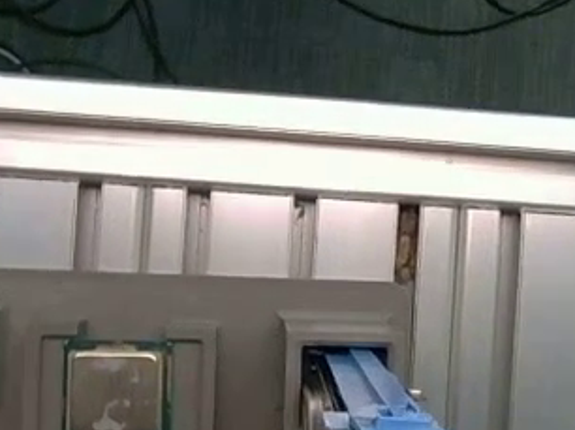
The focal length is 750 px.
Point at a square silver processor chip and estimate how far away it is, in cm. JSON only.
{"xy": [115, 380], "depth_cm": 25.6}
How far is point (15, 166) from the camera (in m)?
0.273
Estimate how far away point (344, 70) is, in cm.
111.5
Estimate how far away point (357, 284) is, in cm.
27.8
